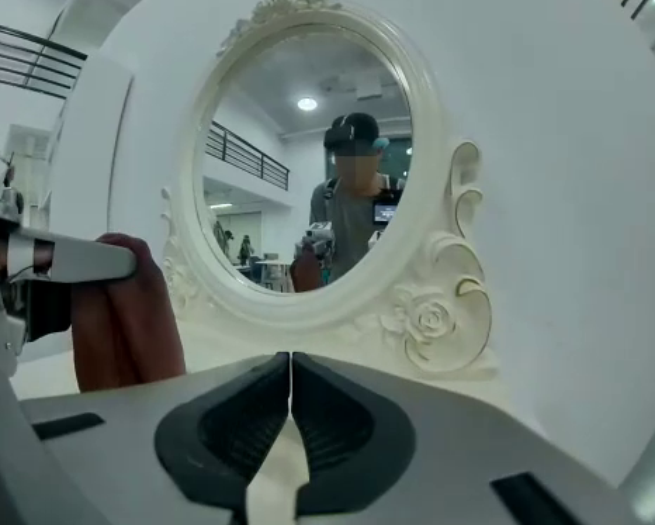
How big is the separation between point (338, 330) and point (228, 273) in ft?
0.771

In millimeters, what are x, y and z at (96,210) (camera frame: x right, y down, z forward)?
(-925, -203, 541)

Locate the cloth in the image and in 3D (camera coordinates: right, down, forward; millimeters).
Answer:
(125, 325), at (-164, 57, 126)

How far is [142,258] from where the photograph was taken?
0.146 meters

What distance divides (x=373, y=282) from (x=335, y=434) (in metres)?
0.224

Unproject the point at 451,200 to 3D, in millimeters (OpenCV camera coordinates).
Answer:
(161, -76, 253)

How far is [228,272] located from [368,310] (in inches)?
10.73

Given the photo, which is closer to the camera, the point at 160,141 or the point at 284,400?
the point at 284,400

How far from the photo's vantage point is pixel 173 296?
0.409 m

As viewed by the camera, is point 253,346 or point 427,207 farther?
point 253,346

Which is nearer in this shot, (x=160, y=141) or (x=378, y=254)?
(x=378, y=254)

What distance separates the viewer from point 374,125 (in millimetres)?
292

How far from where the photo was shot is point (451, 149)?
243mm

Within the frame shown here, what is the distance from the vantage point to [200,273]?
0.375 metres

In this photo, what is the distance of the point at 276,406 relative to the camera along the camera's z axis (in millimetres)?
91

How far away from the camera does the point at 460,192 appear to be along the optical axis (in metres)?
0.249

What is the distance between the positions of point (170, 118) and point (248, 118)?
0.316 metres

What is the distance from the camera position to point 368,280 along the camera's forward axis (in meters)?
0.289
